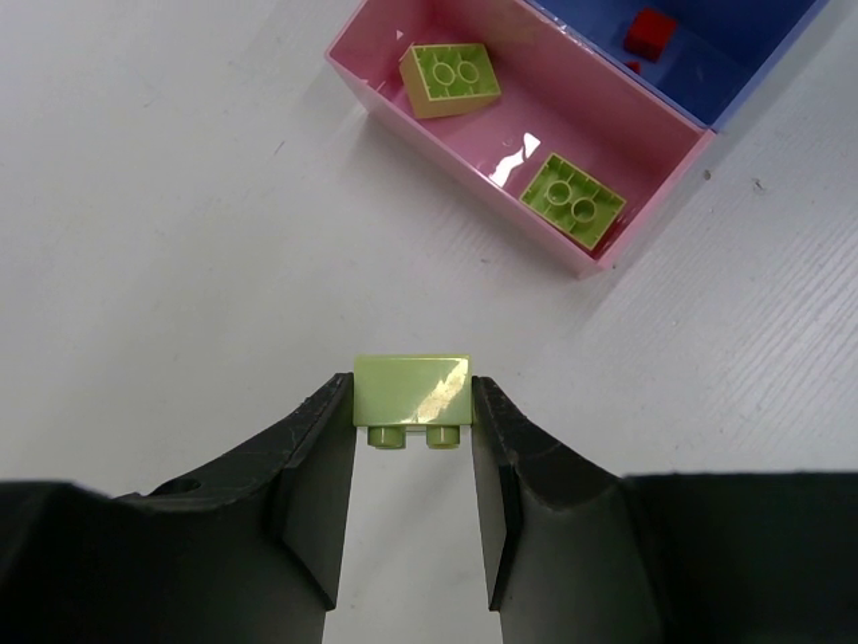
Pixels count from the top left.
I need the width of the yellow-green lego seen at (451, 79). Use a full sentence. The estimated width of the yellow-green lego seen at (451, 79) is 0.036 m.
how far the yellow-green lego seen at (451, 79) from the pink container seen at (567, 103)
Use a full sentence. The estimated distance from the pink container seen at (567, 103) to the yellow-green lego seen at (451, 79) is 0.065 m.
